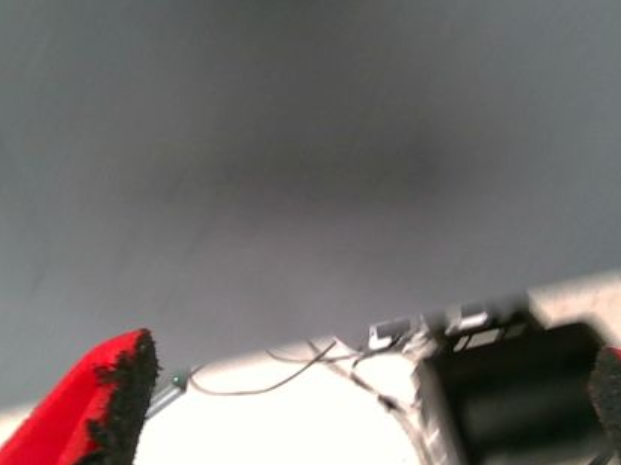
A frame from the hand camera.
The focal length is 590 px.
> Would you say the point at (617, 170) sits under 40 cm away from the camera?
yes
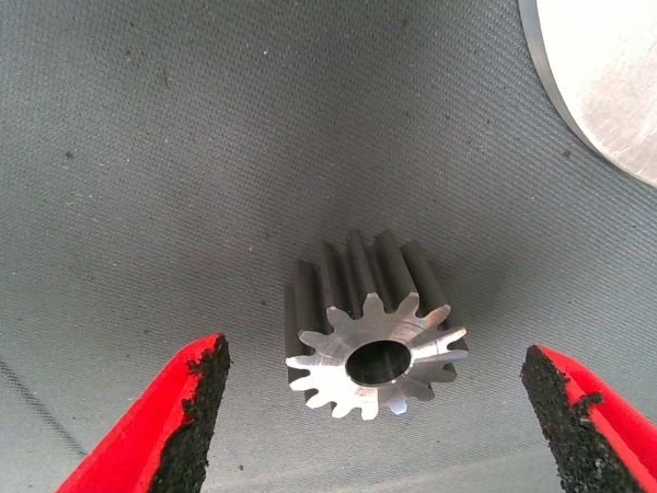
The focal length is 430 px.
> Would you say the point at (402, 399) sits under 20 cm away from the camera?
yes
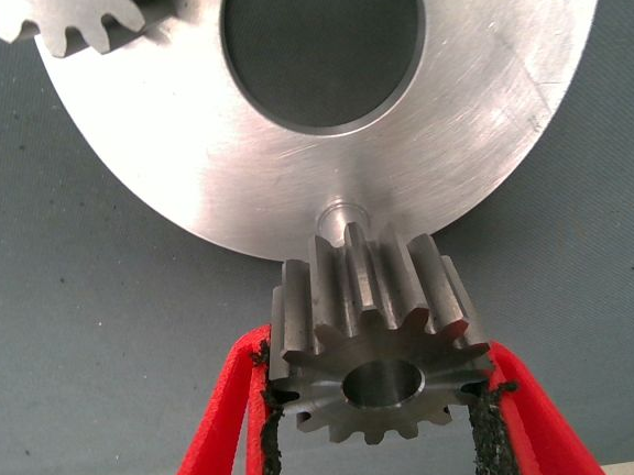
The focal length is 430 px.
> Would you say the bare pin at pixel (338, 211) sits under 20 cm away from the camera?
yes
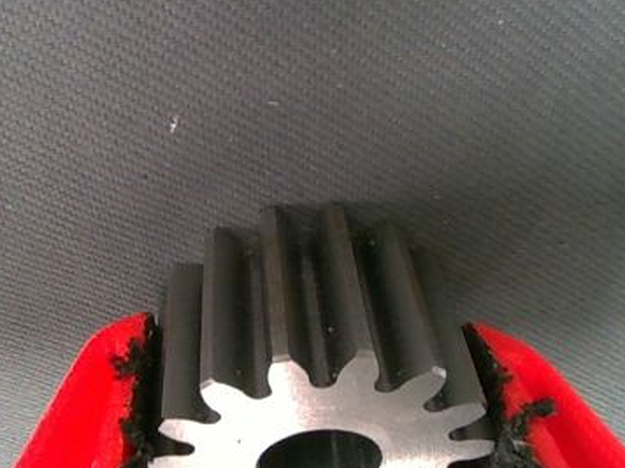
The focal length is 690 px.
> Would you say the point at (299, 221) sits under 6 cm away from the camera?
no
